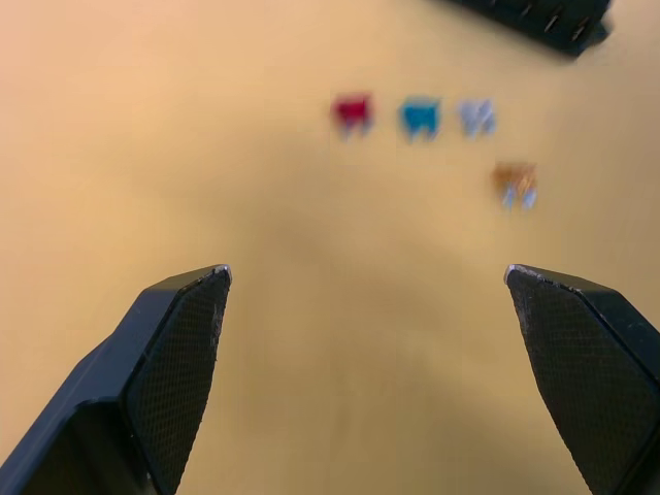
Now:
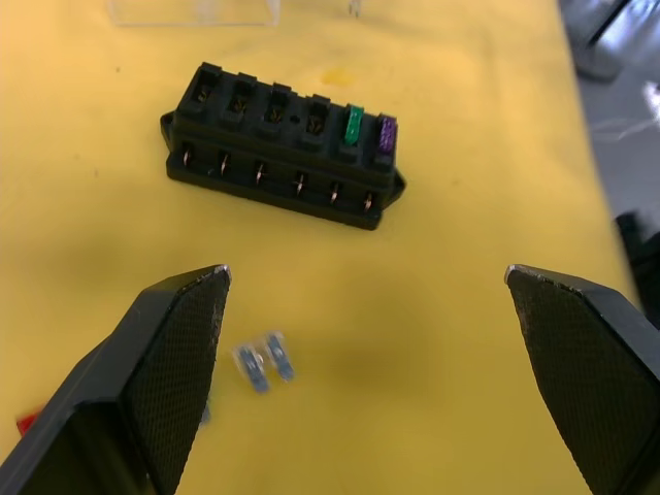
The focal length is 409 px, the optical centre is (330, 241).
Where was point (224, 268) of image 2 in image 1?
on the gripper
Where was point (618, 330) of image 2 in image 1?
on the gripper
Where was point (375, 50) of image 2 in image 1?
out of view
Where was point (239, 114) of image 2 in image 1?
out of view
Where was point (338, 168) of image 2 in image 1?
out of view
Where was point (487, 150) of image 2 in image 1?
out of view
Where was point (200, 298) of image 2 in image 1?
on the gripper
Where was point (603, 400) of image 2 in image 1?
on the gripper
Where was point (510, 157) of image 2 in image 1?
out of view
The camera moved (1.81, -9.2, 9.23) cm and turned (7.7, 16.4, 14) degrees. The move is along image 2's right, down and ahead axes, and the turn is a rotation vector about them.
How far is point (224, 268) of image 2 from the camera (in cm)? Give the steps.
Match in image 1: it moves with the camera, so can't triangulate
Depth ≈ 9.8 cm
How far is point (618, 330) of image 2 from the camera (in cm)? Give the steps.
Match in image 1: it moves with the camera, so can't triangulate
Depth ≈ 6.6 cm
